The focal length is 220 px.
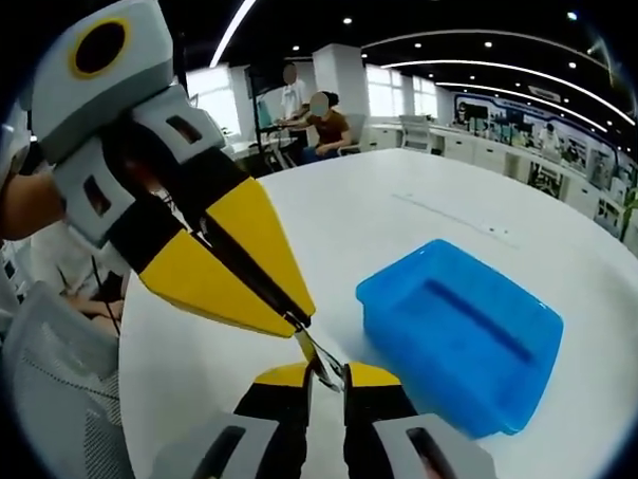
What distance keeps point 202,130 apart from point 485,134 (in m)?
5.482

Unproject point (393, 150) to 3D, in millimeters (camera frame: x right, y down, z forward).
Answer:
(346, -423, 956)

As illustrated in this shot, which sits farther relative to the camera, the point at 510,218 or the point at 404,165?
the point at 404,165

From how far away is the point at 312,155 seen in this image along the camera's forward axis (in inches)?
79.06

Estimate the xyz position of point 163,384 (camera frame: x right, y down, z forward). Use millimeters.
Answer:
(-160, 142, 148)

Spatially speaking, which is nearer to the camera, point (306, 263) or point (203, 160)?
point (203, 160)

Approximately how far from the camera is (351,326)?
0.202 meters

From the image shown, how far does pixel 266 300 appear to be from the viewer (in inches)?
2.57

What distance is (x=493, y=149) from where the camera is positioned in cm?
164.8

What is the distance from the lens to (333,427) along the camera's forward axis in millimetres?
121

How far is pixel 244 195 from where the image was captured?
0.066 m

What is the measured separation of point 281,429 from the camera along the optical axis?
47 millimetres

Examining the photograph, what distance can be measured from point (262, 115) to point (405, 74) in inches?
192.96

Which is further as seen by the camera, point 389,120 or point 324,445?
point 389,120

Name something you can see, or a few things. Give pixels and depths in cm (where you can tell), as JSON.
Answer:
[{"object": "blue container", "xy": [439, 358]}, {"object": "table", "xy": [408, 210], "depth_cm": 40.1}, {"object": "tweezers", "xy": [320, 356]}]

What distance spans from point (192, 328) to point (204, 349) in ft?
0.124

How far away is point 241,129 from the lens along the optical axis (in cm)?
381.4

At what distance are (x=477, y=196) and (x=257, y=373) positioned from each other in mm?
578
